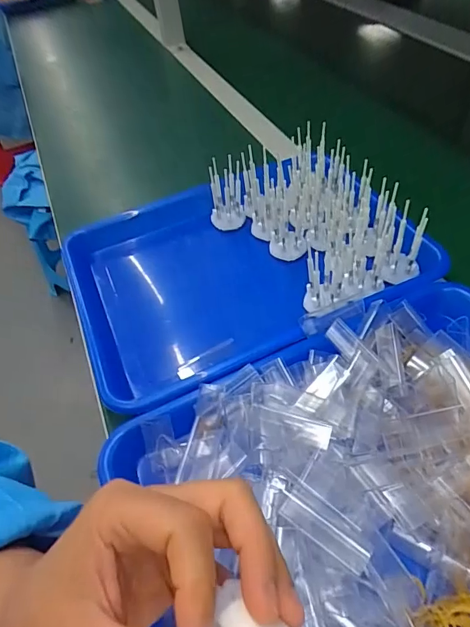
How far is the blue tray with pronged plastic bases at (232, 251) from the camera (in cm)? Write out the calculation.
Opposite edges: (91, 363), (429, 210)
Physical size ≈ 37.5 cm
Apparent size = √((429 − 91)² + (363 − 210)²) = 371 px
Focal length ≈ 430 px
Distance from the camera = focal length × physical size ÷ apparent size = 430 × 37.5 ÷ 371 = 43.5 cm
